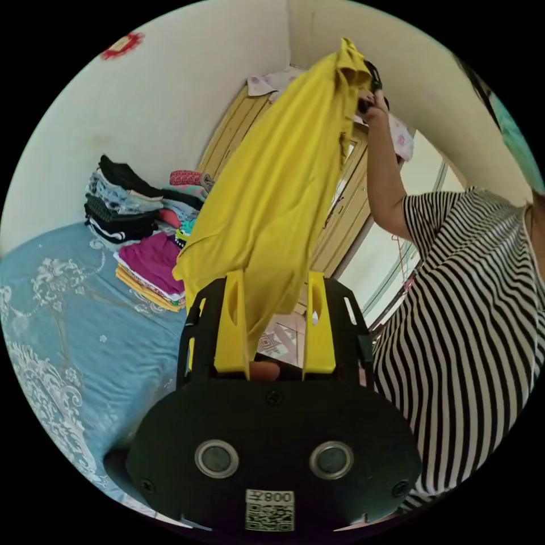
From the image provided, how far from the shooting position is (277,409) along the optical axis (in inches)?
1.68

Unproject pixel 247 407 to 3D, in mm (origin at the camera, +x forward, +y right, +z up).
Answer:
(43, -10, -45)

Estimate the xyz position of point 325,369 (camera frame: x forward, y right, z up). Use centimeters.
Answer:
(5.9, 2.1, -4.0)

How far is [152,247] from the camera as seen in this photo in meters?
0.272

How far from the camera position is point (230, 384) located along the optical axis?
50 mm

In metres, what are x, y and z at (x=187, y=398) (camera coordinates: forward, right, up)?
(0.043, -0.032, -0.045)

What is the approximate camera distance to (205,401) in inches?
1.70

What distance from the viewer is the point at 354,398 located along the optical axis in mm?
44

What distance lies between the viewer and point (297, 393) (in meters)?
0.047

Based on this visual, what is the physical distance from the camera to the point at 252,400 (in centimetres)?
4.5

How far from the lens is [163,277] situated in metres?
0.245

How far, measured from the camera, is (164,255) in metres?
0.275
